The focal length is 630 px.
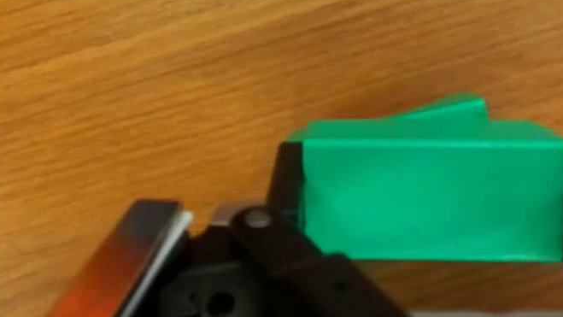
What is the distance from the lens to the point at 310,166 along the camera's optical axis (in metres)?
0.15

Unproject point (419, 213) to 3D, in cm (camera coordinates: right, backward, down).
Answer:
(3.3, -14.9, 1.3)

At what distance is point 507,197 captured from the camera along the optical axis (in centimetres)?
14.5

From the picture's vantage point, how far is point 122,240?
0.378 ft

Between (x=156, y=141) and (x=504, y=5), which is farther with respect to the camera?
(x=156, y=141)

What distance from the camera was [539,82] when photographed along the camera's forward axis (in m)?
0.20

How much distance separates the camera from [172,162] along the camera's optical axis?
226 mm

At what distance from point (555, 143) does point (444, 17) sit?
73 millimetres

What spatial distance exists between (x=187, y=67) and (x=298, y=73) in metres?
0.04

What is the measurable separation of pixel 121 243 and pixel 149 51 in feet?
0.39

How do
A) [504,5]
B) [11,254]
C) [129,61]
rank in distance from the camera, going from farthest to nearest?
[11,254]
[129,61]
[504,5]

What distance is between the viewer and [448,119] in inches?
7.39

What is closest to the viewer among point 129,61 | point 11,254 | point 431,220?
point 431,220

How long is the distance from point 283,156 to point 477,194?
0.154 feet

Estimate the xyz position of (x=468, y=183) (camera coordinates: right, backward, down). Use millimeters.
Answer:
(44, -145, 6)

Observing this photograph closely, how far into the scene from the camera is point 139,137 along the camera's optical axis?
227 mm

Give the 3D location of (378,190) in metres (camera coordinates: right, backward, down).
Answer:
(0.023, -0.149, 0.008)

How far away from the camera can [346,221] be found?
15.1cm

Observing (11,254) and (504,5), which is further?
(11,254)

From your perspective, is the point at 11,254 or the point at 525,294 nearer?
the point at 525,294

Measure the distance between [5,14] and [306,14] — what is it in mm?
108

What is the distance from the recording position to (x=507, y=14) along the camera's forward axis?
0.20 metres

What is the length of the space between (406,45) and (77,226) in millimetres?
135
